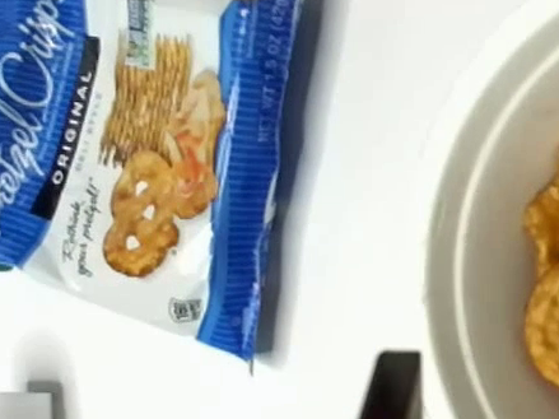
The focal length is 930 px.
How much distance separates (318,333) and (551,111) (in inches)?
5.53

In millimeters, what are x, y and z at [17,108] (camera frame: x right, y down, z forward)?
(-101, -39, 411)

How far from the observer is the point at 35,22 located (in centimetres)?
40.9

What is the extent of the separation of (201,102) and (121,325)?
0.122m

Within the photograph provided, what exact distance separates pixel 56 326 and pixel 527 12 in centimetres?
30.1

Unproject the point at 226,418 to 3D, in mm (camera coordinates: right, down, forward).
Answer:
(-20, 81, 373)

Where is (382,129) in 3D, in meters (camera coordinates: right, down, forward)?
(0.035, -0.027, 0.320)

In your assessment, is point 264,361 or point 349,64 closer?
point 349,64

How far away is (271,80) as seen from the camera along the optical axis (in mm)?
336

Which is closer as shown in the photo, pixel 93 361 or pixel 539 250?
pixel 539 250

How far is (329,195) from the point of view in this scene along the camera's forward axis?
337 millimetres

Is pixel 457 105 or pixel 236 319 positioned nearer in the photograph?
pixel 457 105

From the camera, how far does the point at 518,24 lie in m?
0.221

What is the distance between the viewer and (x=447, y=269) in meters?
0.241

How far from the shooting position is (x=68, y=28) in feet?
1.343

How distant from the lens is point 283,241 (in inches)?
13.89

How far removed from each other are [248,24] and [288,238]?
7.7 cm

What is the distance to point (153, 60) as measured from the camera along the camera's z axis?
367 mm

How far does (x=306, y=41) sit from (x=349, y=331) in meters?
0.105

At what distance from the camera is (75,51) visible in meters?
0.407

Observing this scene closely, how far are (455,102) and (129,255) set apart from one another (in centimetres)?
16.8

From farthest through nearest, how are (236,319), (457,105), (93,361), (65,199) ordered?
(93,361)
(65,199)
(236,319)
(457,105)

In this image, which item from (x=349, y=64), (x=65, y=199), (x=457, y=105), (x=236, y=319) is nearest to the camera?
(x=457, y=105)
